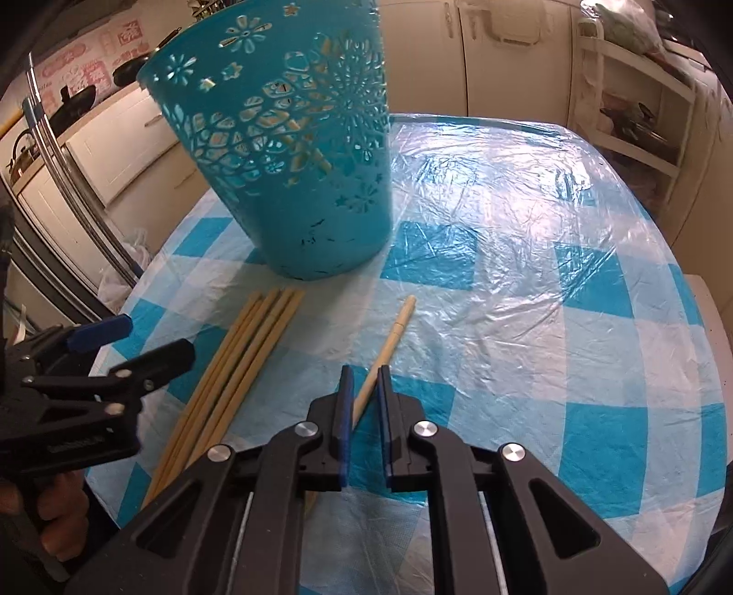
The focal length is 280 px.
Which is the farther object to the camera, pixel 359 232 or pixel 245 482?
pixel 359 232

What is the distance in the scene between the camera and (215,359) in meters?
0.151

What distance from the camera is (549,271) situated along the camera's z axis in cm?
14.6

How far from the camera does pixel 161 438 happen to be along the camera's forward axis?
12.5 cm

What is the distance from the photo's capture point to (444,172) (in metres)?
0.226

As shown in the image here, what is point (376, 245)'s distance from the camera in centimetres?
17.6

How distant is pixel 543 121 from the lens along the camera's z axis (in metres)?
0.667

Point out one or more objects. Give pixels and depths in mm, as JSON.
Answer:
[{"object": "table", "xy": [527, 256], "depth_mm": 156}]

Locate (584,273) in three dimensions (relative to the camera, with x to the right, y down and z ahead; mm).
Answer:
(139, -21, 139)

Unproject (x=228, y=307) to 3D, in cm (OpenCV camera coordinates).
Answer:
(-9.5, 0.1, 17.8)

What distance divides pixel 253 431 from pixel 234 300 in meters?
0.095

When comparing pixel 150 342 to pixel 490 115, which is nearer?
pixel 150 342

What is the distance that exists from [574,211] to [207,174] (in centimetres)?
25.3

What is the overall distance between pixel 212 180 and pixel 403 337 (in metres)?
0.128

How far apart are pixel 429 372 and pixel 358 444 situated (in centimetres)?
4.7

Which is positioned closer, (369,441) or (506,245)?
(369,441)

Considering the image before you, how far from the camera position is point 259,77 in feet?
0.235

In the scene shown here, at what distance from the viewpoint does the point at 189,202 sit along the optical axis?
3.417ft
